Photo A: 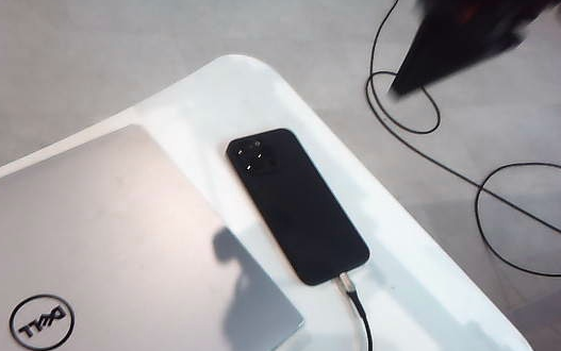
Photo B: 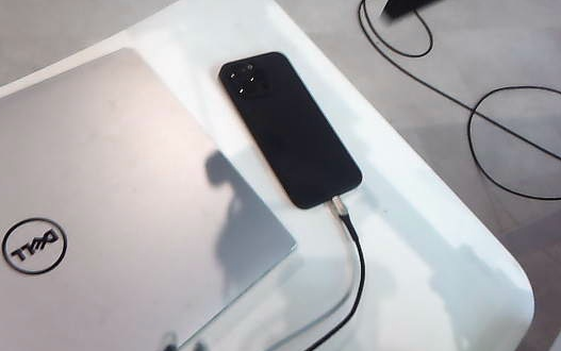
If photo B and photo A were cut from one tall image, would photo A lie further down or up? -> Up
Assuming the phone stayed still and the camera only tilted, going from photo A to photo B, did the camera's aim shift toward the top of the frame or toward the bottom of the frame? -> Toward the bottom of the frame
